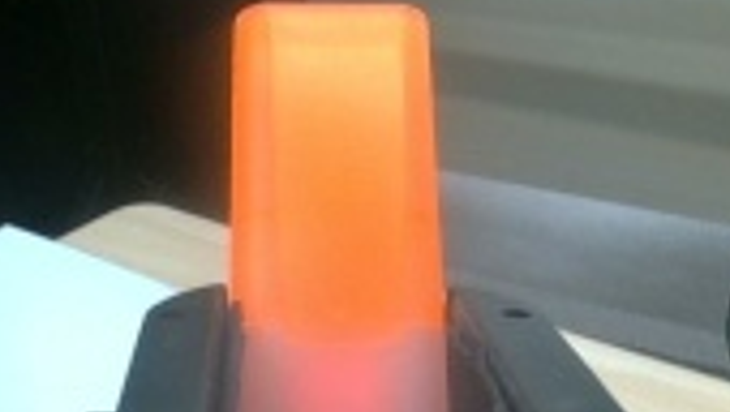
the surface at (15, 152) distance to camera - 96.2 cm
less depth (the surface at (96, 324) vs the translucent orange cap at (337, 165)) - The translucent orange cap at (337, 165)
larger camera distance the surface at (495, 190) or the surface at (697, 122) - The surface at (495, 190)
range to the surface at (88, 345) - 42.3 cm
